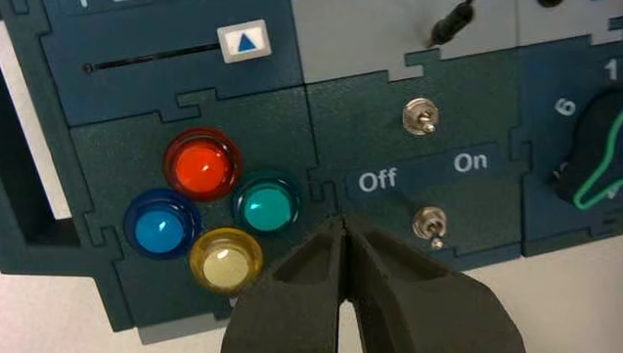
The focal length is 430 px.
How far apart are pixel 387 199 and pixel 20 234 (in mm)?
165

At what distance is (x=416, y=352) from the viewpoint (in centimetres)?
7.0

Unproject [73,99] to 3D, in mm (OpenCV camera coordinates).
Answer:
(-96, -31, 170)

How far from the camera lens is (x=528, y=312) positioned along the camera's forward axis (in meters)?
0.34

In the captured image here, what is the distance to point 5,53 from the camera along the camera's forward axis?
0.636 ft

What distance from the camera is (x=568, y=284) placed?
33.9 centimetres

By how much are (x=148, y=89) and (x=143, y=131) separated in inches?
0.71

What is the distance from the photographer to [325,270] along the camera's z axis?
0.10m

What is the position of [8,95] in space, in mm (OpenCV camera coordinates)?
(-136, -36, 188)

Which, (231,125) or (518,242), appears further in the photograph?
(518,242)

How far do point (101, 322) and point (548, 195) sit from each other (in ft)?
0.95

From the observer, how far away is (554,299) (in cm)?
34.2

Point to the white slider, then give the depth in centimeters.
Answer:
(245, 40), 15.9 centimeters

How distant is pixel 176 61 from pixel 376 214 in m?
0.11

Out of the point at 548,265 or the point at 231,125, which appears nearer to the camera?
the point at 231,125

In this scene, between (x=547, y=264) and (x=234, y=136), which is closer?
(x=234, y=136)

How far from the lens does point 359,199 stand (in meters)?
0.20

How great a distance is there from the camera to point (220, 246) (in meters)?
0.19
